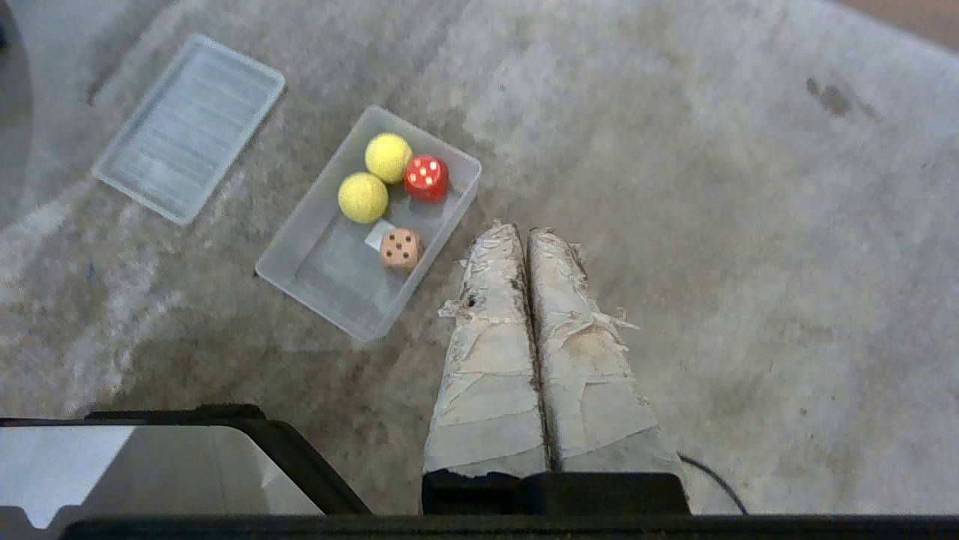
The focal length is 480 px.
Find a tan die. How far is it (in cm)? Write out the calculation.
Pixel: (401, 248)
Edges: (394, 269), (406, 228)
Size in the image = sqrt((406 - 394)^2 + (269 - 228)^2) = 43 px
Physical size: about 5.4 cm
Depth = focal length * physical size / size in the image = 480 * 5.4 / 43 = 60.3 cm
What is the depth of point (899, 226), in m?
0.66
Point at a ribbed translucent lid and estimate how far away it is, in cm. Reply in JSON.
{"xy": [189, 127], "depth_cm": 73.6}
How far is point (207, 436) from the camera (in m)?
0.38
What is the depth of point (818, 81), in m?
0.70
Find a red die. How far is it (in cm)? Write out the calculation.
Pixel: (427, 176)
Edges: (405, 173), (450, 184)
Size in the image = sqrt((450 - 405)^2 + (184 - 173)^2) = 46 px
Physical size: about 6.1 cm
Depth = focal length * physical size / size in the image = 480 * 6.1 / 46 = 63.7 cm
